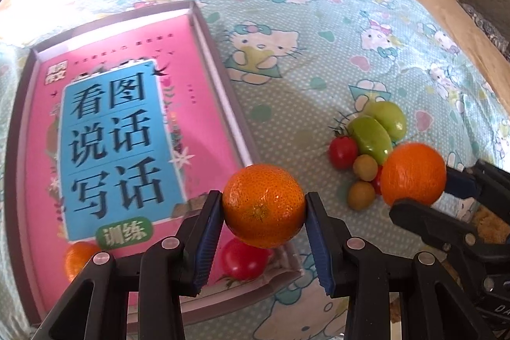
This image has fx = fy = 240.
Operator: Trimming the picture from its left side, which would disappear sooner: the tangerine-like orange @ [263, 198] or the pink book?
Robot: the pink book
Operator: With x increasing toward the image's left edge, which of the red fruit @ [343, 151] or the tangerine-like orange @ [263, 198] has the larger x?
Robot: the tangerine-like orange
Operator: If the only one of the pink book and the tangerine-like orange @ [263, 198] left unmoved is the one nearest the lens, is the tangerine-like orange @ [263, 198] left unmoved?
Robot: yes
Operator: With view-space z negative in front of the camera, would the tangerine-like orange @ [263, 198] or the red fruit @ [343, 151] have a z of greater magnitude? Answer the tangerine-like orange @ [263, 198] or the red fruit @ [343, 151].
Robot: the red fruit
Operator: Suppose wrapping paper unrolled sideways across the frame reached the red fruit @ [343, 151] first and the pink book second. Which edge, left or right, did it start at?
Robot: right
